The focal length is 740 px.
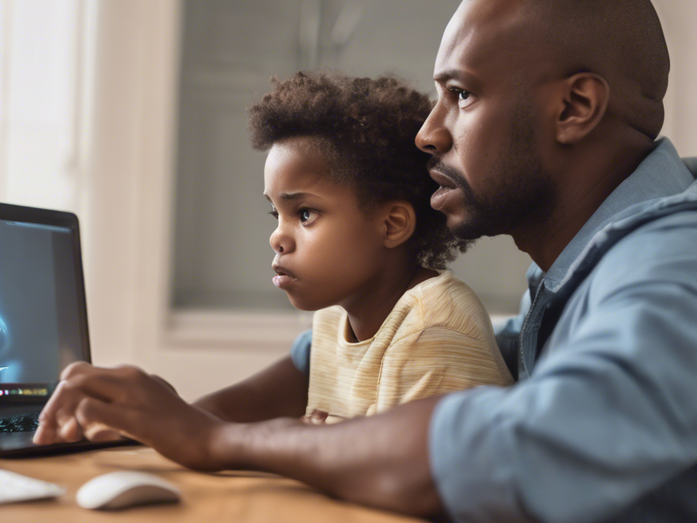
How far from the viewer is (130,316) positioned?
250 centimetres

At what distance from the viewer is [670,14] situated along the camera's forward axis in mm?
2596

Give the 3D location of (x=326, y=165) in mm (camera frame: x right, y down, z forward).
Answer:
(-39, -166, 1272)

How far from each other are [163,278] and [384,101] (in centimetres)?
144

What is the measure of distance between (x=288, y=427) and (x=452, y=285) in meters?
0.46

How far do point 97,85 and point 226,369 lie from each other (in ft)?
3.50

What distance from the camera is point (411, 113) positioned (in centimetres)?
133

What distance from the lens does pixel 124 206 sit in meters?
2.48

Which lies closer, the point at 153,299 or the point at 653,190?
the point at 653,190

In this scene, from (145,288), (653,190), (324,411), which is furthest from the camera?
(145,288)

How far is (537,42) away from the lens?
37.8 inches

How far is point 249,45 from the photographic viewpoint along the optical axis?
8.94 feet

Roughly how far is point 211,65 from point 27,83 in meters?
0.66

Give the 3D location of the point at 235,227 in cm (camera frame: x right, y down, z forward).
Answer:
(-43, -13, 275)

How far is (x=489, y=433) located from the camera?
56 cm

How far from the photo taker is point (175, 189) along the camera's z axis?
2.68 metres

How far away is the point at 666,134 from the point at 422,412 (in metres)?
2.33

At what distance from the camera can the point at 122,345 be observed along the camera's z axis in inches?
97.7

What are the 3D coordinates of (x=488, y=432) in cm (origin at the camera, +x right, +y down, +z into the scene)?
(10, 13, 56)

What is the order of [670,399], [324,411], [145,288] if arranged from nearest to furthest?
[670,399] → [324,411] → [145,288]

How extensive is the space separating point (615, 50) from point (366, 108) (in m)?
0.46

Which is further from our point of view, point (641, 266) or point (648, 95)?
point (648, 95)

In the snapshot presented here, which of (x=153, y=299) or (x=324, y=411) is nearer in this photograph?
(x=324, y=411)
